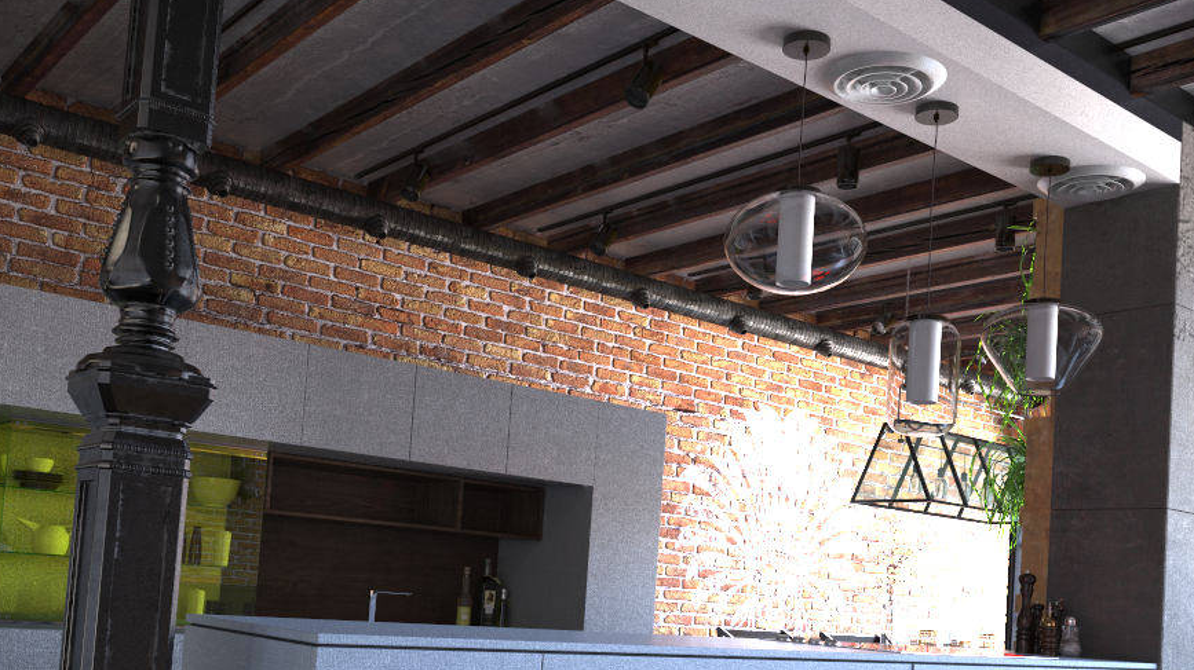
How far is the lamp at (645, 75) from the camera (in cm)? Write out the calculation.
Edges: (650, 44), (626, 101)
Real size ≈ 19.8 cm
Apparent size = √((650 - 626)² + (101 - 44)²) = 62 px
Focal length ≈ 1220 px
Distance from the camera = focal length · real size / apparent size = 1220 · 19.8 / 62 = 389.6 cm
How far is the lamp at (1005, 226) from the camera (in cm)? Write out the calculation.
Edges: (1004, 205), (1004, 252)
Real size ≈ 19.7 cm
Apparent size = 252 - 205 = 47 px
Distance from the camera = focal length · real size / apparent size = 1220 · 19.7 / 47 = 511.4 cm
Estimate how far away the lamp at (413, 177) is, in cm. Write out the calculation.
Edges: (424, 161), (407, 202)
Real size ≈ 18.1 cm
Apparent size = √((424 - 407)² + (202 - 161)²) = 44 px
Distance from the camera = focal length · real size / apparent size = 1220 · 18.1 / 44 = 501.9 cm
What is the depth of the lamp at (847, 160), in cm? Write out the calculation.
Edges: (848, 136), (845, 190)
Real size ≈ 20.1 cm
Apparent size = √((848 - 845)² + (190 - 136)²) = 54 px
Distance from the camera = focal length · real size / apparent size = 1220 · 20.1 / 54 = 454.1 cm
